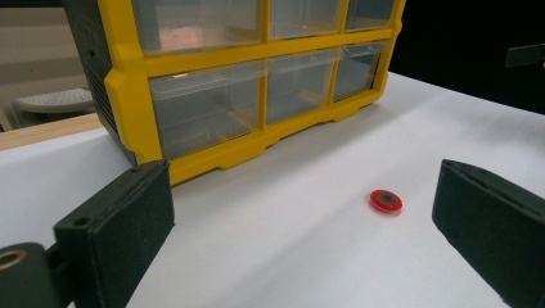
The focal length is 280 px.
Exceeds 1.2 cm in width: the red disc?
yes
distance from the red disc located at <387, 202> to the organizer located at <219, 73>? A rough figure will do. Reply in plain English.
~19 cm
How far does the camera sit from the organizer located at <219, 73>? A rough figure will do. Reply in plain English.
Approximately 24 cm.
